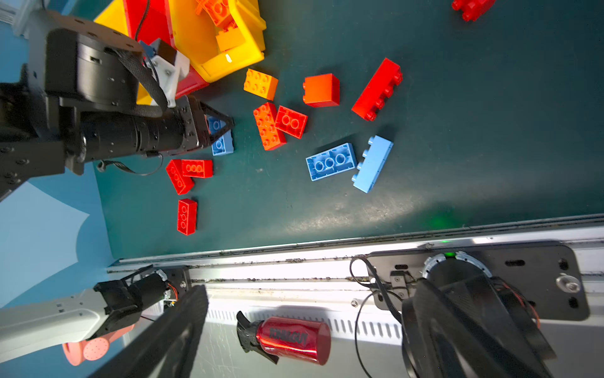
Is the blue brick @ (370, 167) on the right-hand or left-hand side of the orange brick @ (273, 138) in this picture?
Right
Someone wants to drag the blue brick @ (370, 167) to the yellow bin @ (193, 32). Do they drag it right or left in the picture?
Left
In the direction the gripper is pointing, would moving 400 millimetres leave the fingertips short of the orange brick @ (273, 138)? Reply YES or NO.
NO
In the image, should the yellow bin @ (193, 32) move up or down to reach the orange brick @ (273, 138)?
Down
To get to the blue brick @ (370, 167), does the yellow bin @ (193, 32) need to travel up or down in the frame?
Down
